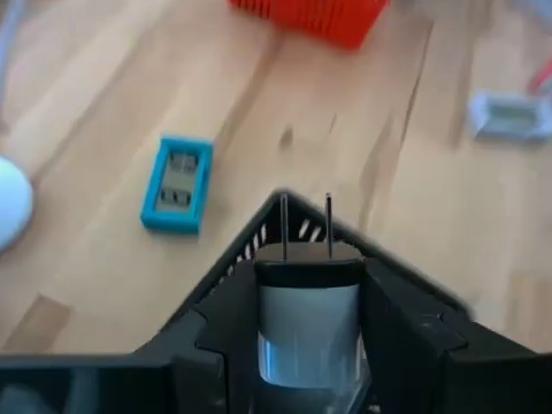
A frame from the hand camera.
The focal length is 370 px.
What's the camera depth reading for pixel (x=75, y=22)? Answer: Looks like 31.3 cm.
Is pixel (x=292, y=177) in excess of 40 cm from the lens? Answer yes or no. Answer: no
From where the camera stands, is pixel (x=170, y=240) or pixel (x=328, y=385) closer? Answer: Pixel (x=328, y=385) is closer.
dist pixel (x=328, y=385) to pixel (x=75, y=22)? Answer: roughly 34.9 cm
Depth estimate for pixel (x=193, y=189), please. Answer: 23.5 cm or so.
